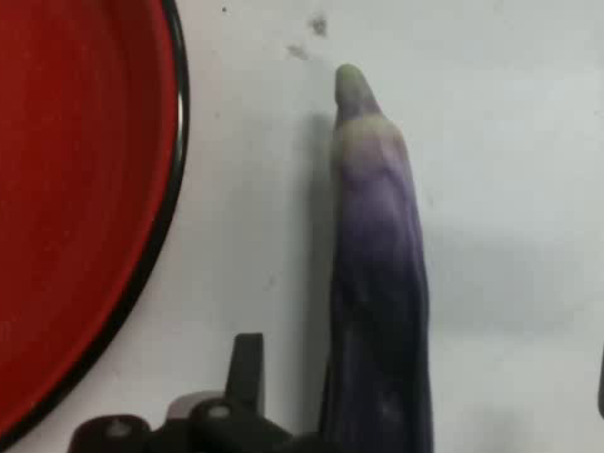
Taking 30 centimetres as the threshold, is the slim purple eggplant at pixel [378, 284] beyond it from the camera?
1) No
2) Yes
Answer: 1
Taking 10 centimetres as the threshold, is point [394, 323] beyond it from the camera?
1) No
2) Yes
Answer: 2
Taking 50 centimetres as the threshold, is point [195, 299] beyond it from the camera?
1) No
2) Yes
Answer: 1
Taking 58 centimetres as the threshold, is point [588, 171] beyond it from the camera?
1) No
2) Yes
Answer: 1
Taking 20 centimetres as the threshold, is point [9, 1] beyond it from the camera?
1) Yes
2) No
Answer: 1
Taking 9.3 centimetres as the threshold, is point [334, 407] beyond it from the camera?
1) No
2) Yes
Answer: 2
